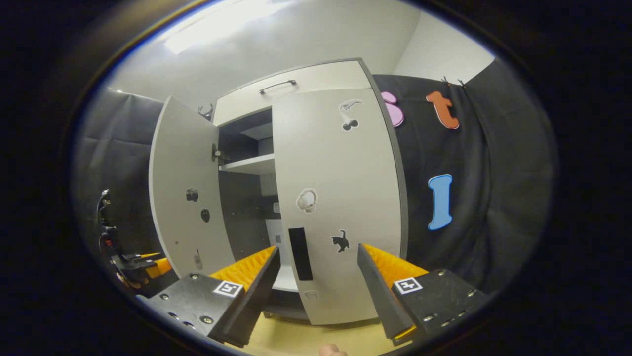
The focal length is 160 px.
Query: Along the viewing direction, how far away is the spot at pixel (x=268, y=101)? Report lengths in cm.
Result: 39.4 cm
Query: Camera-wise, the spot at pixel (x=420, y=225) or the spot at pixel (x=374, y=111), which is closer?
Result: the spot at pixel (x=374, y=111)
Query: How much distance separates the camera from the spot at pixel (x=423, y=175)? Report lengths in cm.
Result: 62.4 cm
